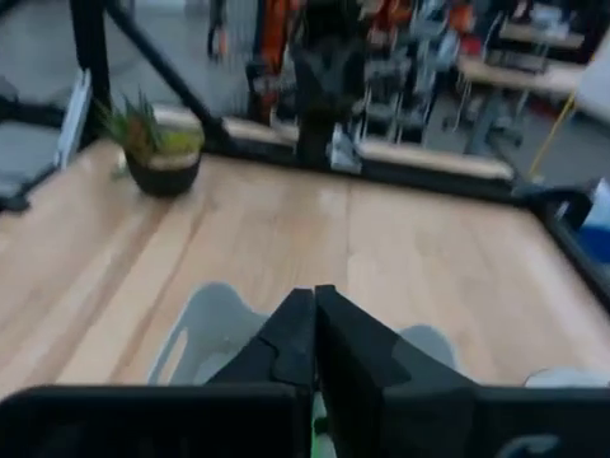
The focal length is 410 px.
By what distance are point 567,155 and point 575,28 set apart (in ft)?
3.113

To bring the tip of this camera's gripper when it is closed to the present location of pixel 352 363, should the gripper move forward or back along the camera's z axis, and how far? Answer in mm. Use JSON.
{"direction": "back", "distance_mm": 42}

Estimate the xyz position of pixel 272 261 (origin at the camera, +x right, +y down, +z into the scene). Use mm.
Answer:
(-38, 37, 473)

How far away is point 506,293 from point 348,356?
1.598 ft

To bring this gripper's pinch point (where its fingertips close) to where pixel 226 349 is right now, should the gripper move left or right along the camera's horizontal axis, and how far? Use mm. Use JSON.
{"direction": "left", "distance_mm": 69}

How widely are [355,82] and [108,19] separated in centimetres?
41.4

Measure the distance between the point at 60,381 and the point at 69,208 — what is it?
0.839 ft

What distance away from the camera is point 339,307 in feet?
0.291

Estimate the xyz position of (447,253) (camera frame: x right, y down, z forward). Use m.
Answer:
(0.183, 0.032, 0.545)

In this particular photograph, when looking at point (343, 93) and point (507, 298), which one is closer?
point (343, 93)

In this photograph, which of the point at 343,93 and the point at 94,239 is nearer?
the point at 343,93

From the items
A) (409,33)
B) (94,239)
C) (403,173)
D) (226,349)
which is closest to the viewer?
(226,349)

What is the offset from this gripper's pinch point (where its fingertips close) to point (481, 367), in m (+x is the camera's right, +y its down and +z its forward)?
(0.163, 0.110, 0.288)

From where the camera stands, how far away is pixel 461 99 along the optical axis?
10.148 ft

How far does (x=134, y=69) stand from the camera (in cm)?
61.1

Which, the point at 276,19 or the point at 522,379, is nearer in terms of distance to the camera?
the point at 522,379

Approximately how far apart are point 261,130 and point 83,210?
35.9 centimetres

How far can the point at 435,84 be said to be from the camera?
6.893ft

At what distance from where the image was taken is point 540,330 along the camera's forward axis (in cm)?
45.4

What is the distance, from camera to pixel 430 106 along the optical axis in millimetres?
2179

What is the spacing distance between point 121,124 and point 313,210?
0.275 metres

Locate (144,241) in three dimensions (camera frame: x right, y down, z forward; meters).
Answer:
(-0.186, 0.014, 0.461)

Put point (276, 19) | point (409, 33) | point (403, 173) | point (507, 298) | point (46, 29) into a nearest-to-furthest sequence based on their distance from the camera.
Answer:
point (507, 298) < point (403, 173) < point (409, 33) < point (276, 19) < point (46, 29)

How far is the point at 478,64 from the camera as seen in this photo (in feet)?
6.978

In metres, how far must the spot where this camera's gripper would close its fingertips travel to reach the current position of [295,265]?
0.365

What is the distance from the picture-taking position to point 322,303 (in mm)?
91

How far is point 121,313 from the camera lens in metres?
0.371
